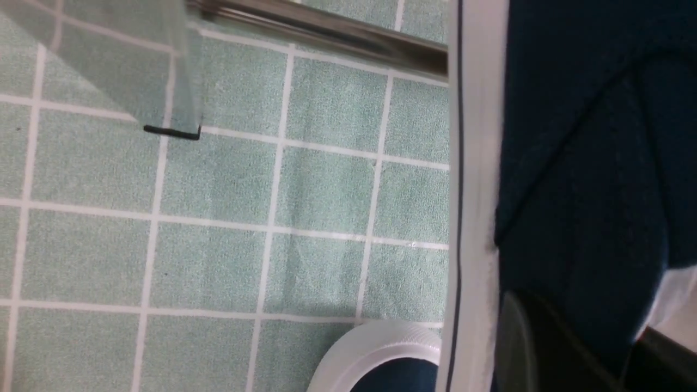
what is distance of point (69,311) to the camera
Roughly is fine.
The camera is 20 cm from point (69,311).
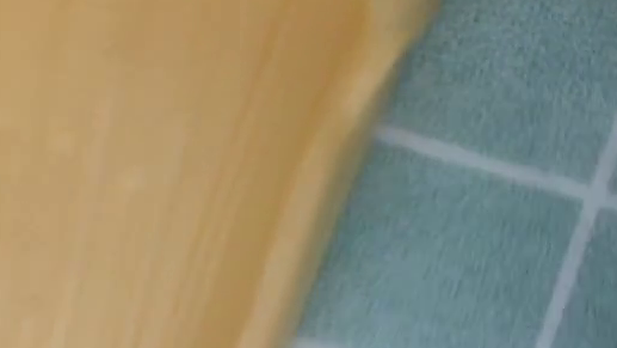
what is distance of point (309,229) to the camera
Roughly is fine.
The camera is 15 cm from point (309,229).
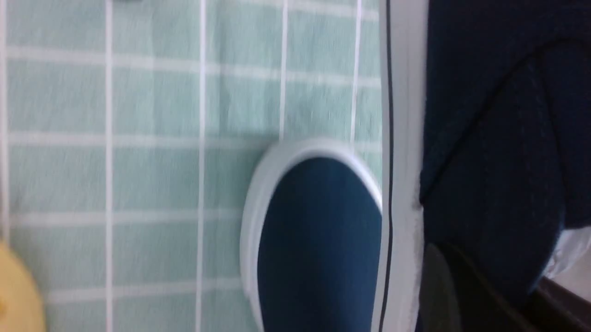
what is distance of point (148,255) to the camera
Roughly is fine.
The camera is 23 cm from point (148,255).
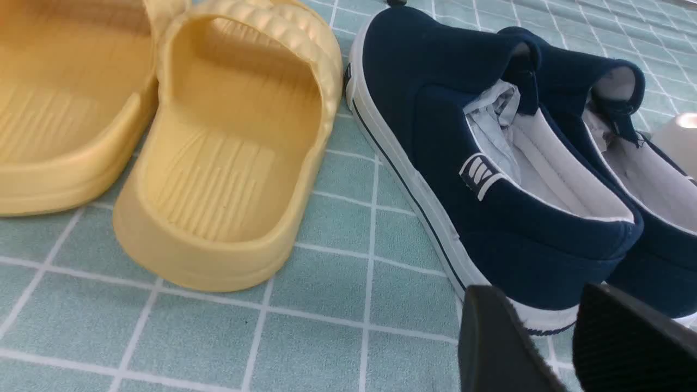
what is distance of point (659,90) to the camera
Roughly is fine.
The camera is 55 cm from point (659,90).
